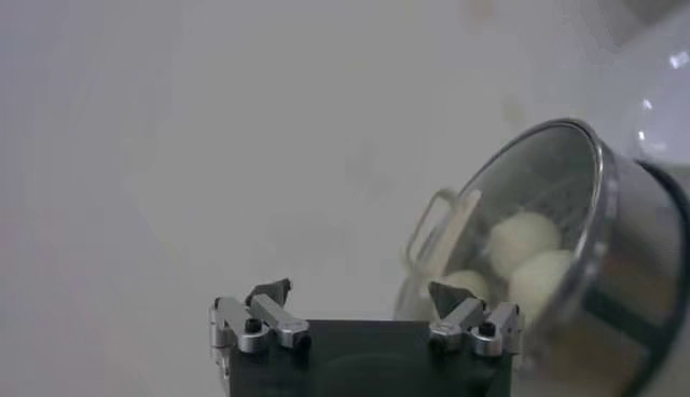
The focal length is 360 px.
What is the Euclidean distance between point (482,131) and point (541,110)? (Unit: cm) -> about 13.4 cm
Is point (332,113) more than 100 cm from where the picture was taken? (Y/N) -> N
Can you tell me whether point (212,281) or point (401,379) is closer to the camera? -> point (401,379)
What's the depth to point (482,131)? (Unit: cm) -> about 68.6 cm
What's the z-distance of point (541,110) from the camera? (Unit: cm) -> about 70.2 cm
Is it more than 100 cm from the camera to point (333,288)? (Y/N) -> N
